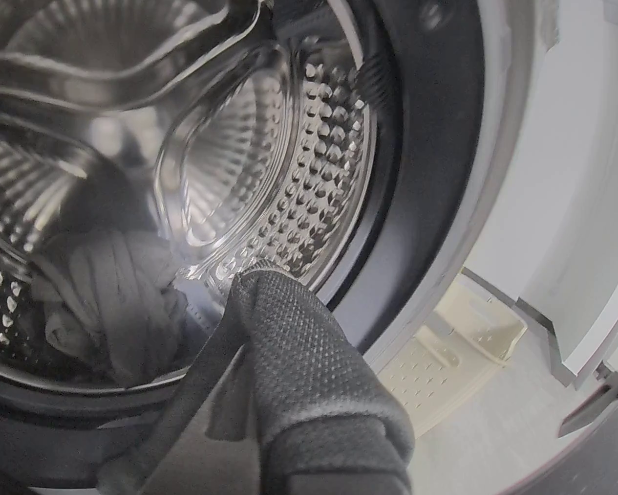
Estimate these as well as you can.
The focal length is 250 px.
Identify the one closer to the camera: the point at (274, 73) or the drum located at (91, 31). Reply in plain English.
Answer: Should be the drum located at (91, 31).
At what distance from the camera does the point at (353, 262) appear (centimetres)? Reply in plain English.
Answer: I'd estimate 20.8 cm.
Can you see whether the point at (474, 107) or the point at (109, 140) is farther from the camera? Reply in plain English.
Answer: It would be the point at (109, 140).
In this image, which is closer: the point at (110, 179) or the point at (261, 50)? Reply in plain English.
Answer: The point at (110, 179) is closest.
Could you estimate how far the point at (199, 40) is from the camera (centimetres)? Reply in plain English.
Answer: Estimated at 21.9 cm.
